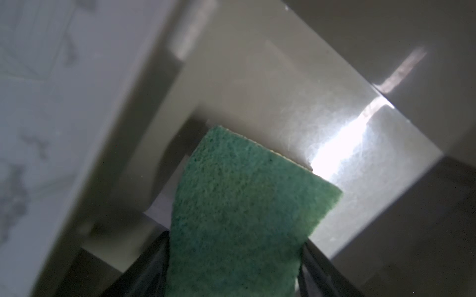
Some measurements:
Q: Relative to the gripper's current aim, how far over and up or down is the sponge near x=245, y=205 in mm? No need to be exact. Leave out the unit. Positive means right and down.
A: (5, -31)
